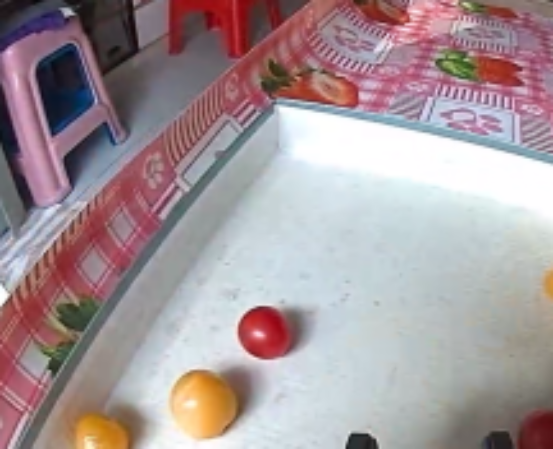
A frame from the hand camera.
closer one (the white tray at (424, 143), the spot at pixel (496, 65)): the white tray at (424, 143)
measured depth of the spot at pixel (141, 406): 192 mm
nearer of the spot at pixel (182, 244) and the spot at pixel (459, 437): the spot at pixel (459, 437)
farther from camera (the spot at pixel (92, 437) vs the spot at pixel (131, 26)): the spot at pixel (131, 26)
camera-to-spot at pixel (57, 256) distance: 202 mm
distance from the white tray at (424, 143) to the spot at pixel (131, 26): 1966 mm
